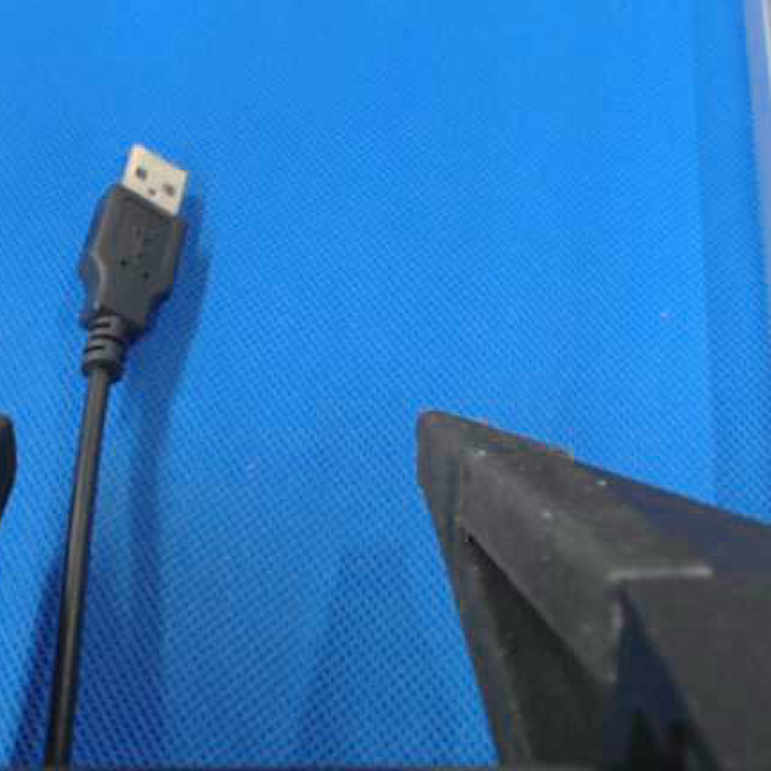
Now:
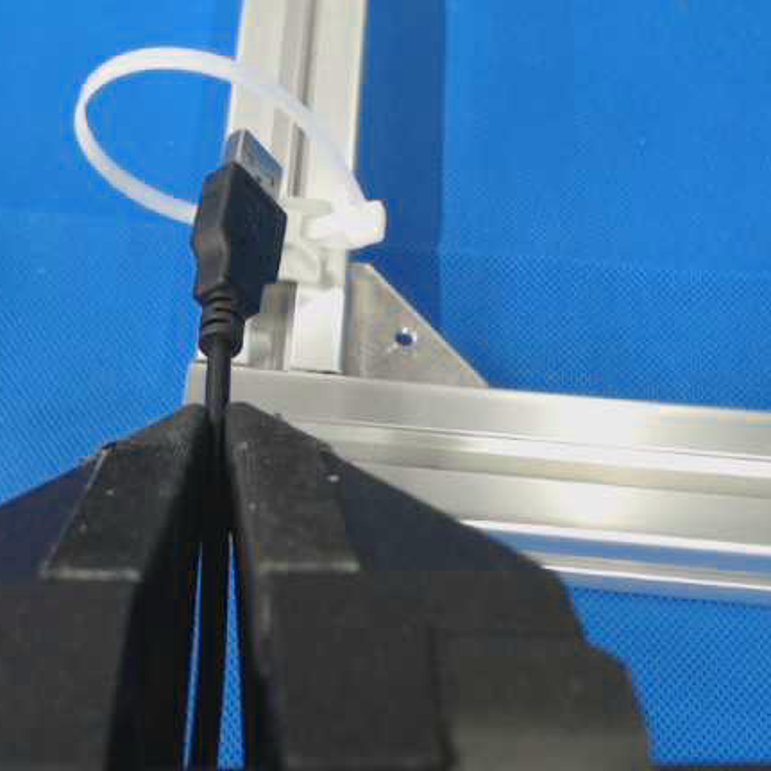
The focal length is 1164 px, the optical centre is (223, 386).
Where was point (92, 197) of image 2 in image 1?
out of view
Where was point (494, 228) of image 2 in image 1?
out of view
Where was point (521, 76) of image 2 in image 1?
out of view
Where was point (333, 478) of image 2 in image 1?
on the gripper
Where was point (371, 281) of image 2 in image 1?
out of view
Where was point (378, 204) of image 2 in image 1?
out of view
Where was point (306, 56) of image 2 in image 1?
out of view
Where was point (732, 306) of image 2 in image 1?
out of view
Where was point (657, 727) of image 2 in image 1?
out of view
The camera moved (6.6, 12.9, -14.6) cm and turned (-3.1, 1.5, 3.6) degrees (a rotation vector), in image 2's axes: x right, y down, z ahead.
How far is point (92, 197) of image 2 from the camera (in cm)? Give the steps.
In image 1: out of view, so can't triangulate
Depth ≈ 28.3 cm
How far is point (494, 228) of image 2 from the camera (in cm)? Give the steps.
In image 1: out of view, so can't triangulate
Depth ≈ 27.7 cm
